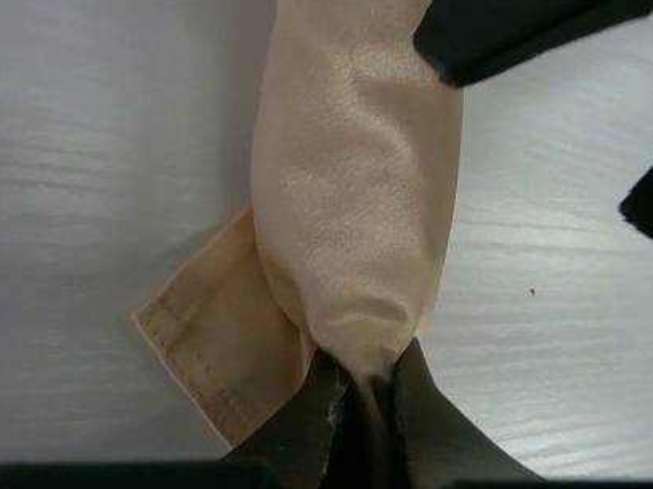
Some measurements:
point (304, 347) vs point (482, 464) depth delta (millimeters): 57
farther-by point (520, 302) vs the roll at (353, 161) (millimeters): 65
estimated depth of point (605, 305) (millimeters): 209
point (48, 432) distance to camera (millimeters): 124
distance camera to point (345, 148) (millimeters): 124
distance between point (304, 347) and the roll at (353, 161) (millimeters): 41
